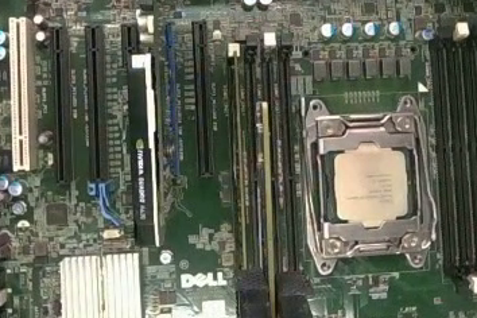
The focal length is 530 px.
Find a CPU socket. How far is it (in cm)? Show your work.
Position in the image: (369, 198)
Endpoints: (367, 114), (371, 255)
Apparent span = √((371 - 367)² + (255 - 114)²) = 141 px
Actual span ≈ 8.2 cm
Depth = focal length · actual span / apparent span = 530 · 8.2 / 141 = 30.8 cm
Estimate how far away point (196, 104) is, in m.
0.307
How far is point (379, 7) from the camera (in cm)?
32.5
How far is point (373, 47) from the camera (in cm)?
32.3
